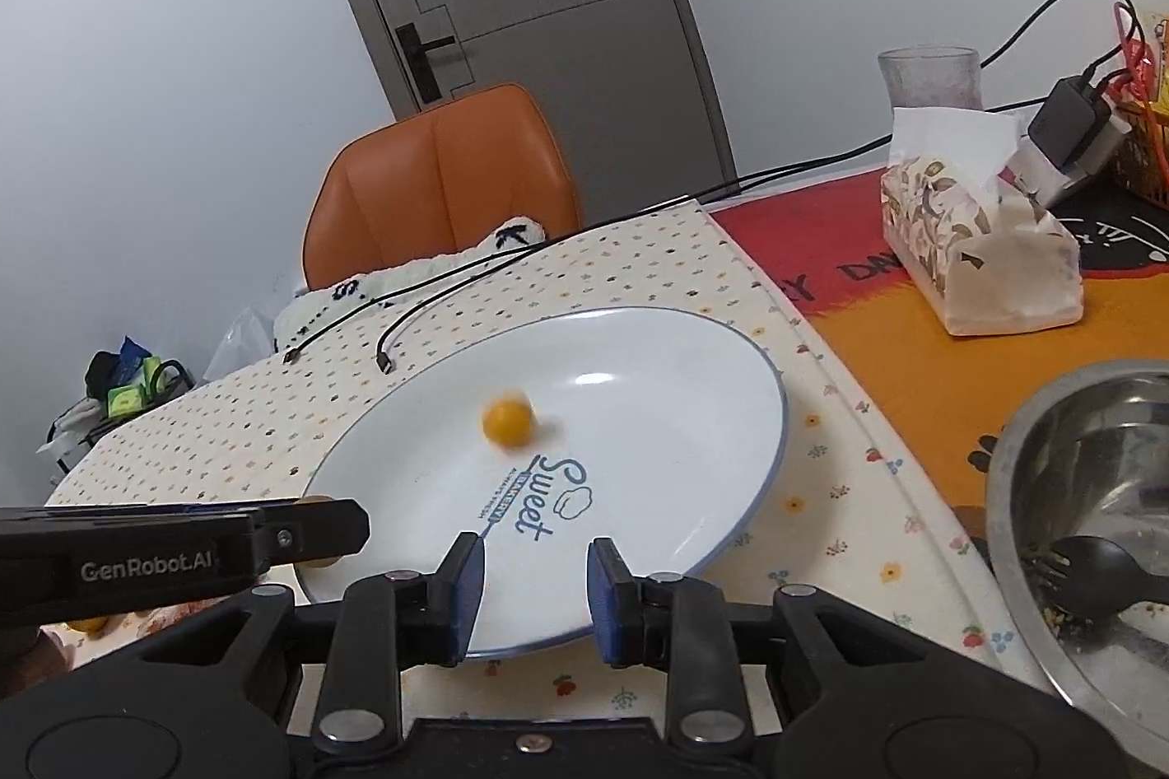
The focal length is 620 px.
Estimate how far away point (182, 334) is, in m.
1.80
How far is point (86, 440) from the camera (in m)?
1.88
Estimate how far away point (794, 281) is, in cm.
36.1
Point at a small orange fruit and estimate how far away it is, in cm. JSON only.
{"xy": [505, 418], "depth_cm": 28.7}
